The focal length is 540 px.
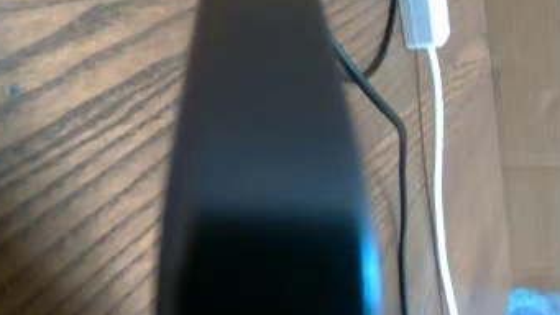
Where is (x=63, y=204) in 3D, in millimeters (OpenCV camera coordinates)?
(-63, 14, 149)

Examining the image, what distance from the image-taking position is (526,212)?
2.951 feet

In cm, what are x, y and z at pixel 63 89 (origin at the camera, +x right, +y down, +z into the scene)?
(-6.3, -2.0, 14.8)

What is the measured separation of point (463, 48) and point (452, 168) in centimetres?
16.6

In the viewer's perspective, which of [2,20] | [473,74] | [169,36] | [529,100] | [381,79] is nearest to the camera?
[2,20]

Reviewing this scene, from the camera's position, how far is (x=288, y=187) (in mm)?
47

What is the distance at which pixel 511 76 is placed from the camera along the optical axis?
2.753 feet

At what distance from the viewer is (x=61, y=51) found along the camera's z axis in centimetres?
14.8

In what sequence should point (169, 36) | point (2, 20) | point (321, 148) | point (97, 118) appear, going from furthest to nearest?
point (169, 36) > point (97, 118) > point (2, 20) > point (321, 148)

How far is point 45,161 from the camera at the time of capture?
14.3cm

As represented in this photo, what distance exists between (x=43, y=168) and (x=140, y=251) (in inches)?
1.88

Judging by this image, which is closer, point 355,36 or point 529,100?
point 355,36

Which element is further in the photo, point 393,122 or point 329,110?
point 393,122

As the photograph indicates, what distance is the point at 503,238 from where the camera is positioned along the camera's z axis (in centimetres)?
86.9

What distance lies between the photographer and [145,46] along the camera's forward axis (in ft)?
0.586

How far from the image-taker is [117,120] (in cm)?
16.7

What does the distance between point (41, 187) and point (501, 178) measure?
84.5 cm

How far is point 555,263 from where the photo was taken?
0.904 meters

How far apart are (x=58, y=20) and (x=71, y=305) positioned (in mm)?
83

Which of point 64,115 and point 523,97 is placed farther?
point 523,97

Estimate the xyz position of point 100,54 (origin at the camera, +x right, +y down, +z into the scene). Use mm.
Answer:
(-56, -32, 161)

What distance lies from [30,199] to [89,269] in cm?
3.1

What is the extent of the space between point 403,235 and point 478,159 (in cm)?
34.5
